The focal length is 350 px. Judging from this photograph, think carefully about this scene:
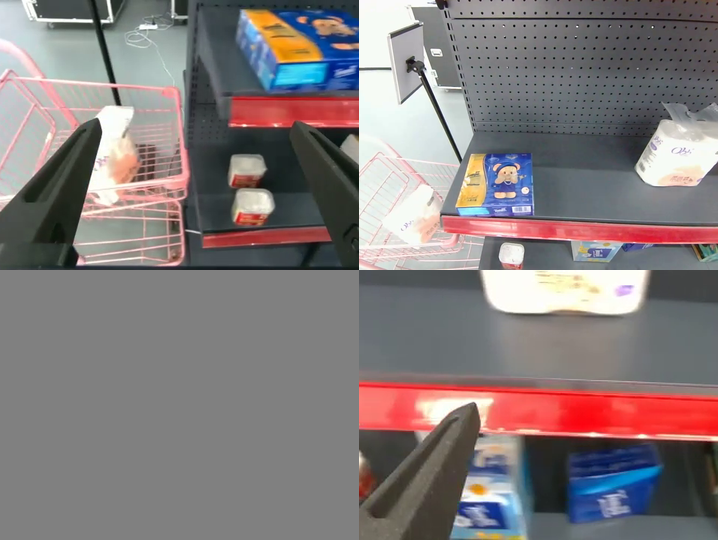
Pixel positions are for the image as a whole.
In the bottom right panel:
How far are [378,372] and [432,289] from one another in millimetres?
124

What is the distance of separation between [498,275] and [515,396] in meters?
0.113

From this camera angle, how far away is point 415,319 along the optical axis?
34.7 cm

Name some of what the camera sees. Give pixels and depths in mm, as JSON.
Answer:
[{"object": "shelf", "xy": [598, 405], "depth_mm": 282}]

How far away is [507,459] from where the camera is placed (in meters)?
0.484

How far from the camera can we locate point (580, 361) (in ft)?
0.982

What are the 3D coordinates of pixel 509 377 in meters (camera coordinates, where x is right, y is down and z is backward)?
(-0.021, -0.021, -0.279)

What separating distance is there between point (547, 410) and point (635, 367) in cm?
8.1

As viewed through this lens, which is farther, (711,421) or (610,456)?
(610,456)

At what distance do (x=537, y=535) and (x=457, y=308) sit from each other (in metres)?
0.416

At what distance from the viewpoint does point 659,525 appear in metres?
0.601

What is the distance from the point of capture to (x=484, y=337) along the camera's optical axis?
0.325 meters

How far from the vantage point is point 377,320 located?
349 mm

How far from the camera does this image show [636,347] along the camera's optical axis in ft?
1.006

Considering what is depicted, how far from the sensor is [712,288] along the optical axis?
0.358 m

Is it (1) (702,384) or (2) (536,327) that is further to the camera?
(2) (536,327)

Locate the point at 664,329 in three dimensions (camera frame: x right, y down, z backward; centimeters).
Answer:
(11.7, -6.9, -31.9)

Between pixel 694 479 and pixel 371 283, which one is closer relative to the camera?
pixel 371 283
